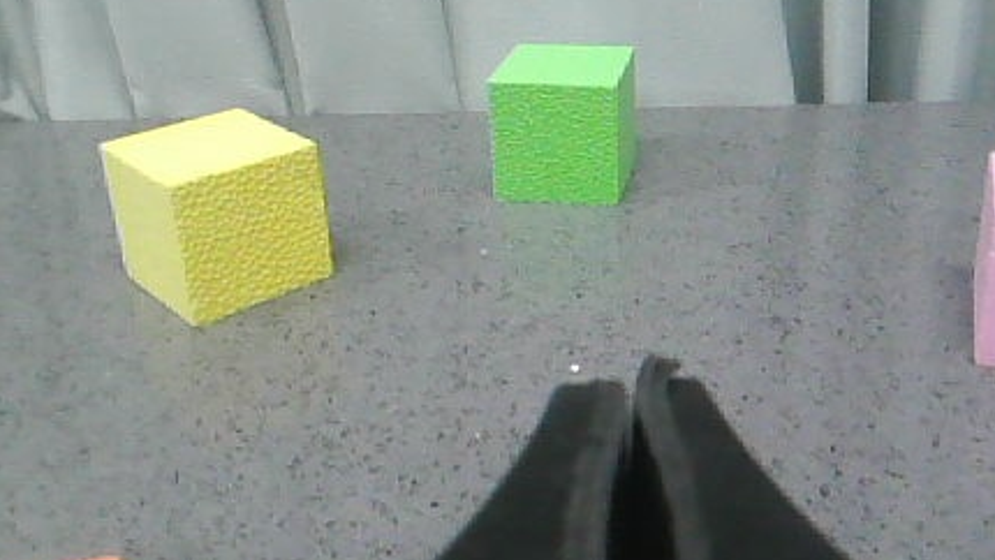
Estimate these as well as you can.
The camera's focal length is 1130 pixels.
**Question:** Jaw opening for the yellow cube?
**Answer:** 8.8 cm.

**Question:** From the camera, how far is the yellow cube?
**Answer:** 42.8 cm.

